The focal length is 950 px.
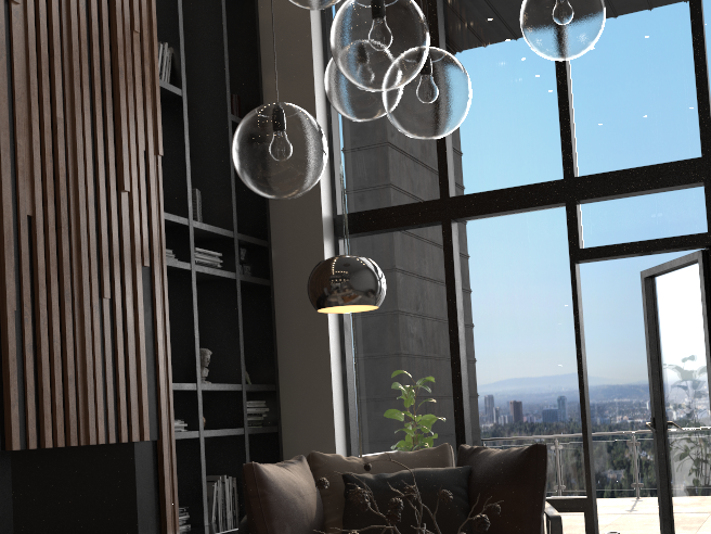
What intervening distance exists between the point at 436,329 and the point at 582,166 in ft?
4.78

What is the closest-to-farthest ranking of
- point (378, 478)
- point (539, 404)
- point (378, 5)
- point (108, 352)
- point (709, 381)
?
point (378, 5) < point (378, 478) < point (108, 352) < point (709, 381) < point (539, 404)

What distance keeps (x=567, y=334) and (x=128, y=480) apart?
2.92 m

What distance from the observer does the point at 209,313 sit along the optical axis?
6.46 m

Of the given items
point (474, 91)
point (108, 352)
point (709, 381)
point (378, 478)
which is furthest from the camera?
point (474, 91)

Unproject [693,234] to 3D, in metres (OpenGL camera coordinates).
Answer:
(2.07, 0.19, -5.78)

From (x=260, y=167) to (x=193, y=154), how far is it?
14.6 ft

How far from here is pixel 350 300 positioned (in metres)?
3.72

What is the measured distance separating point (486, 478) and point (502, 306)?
2113mm

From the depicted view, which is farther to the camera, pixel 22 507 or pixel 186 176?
pixel 186 176

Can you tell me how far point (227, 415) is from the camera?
6.31 m

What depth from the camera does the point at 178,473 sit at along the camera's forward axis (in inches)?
229

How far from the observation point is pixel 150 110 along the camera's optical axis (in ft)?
18.1

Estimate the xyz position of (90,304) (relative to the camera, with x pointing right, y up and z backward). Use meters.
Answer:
(-1.34, -0.19, -4.86)

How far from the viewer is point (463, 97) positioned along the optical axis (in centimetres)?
252

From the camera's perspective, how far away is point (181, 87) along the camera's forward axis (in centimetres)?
614

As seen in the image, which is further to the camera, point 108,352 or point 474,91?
point 474,91

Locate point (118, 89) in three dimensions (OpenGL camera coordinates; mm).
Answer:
(-1264, 937, -5262)

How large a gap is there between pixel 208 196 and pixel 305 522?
294cm

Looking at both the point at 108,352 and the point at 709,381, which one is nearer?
the point at 108,352

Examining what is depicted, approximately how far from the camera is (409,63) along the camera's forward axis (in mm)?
2269

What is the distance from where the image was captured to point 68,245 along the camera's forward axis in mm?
4779

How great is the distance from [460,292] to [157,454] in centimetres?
238
